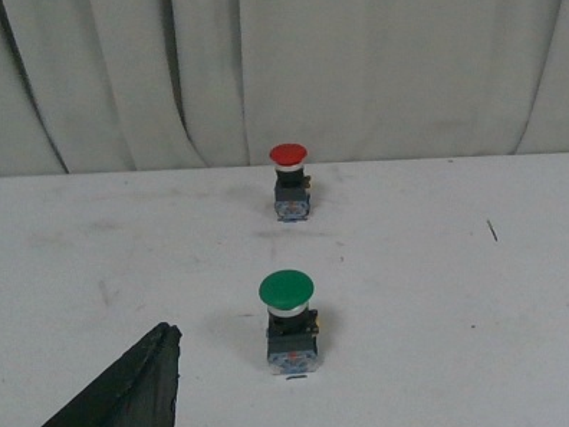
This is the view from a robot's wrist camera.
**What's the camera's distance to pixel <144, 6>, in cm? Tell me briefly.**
About 59.1 centimetres.

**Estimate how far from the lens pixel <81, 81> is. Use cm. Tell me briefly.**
65.4 centimetres.

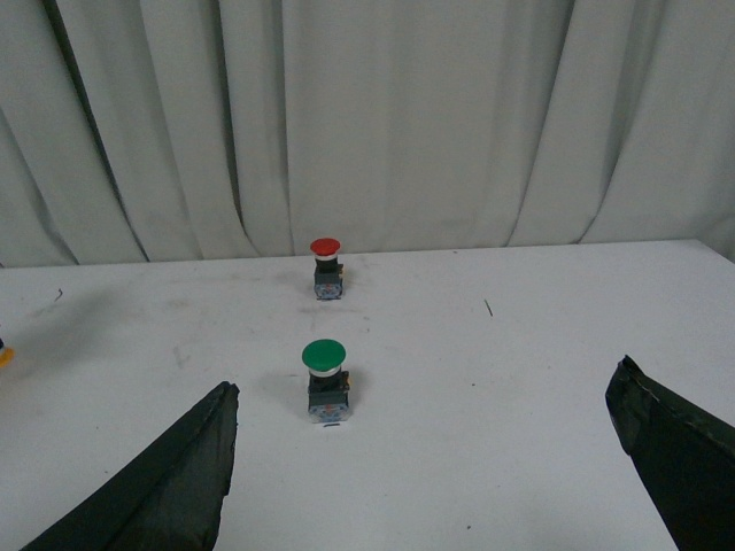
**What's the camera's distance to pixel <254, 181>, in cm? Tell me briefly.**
About 62.5 centimetres.

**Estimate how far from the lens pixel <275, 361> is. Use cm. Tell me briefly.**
50.5 centimetres.

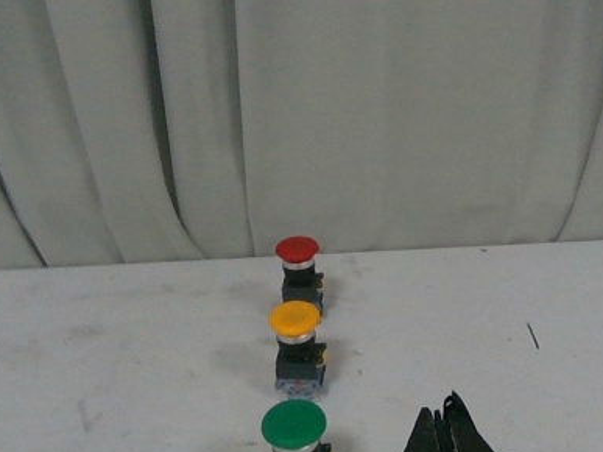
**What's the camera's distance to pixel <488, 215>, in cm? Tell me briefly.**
About 64.0 centimetres.

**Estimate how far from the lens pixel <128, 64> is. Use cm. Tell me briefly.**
56.4 centimetres.

